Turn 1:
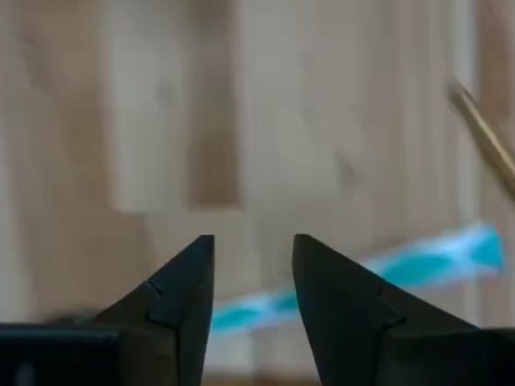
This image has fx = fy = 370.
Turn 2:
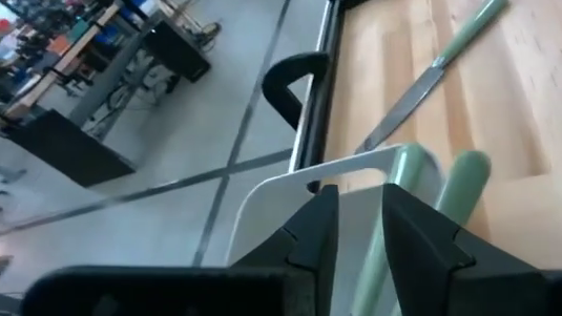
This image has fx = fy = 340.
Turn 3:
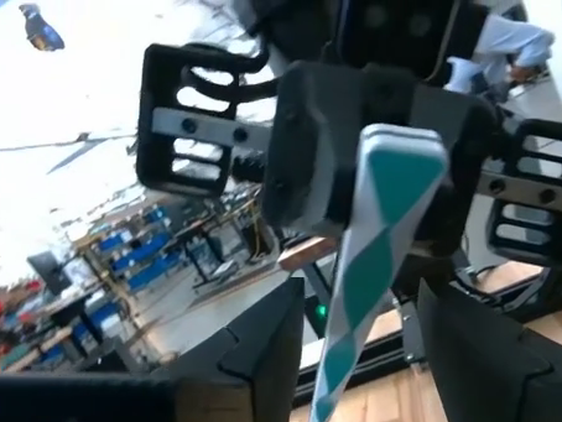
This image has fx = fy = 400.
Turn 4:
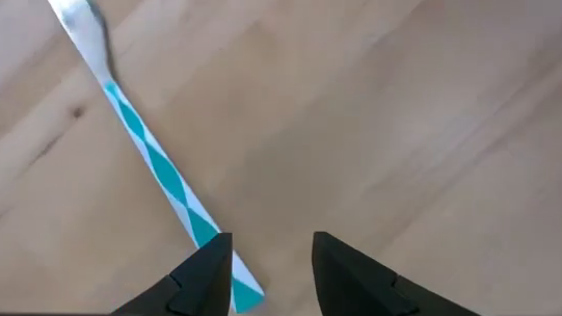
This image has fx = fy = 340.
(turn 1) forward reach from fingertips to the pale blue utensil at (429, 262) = 20 millimeters
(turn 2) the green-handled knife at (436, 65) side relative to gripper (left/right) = right
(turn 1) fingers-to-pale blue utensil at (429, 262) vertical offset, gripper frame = down: 16 millimeters
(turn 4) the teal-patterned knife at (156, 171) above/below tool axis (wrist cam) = up: 11 millimeters
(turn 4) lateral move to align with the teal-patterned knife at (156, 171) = left: 52 millimeters
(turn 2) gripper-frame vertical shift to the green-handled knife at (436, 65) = up: 12 millimeters
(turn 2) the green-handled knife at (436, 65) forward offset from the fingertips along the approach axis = 237 millimeters
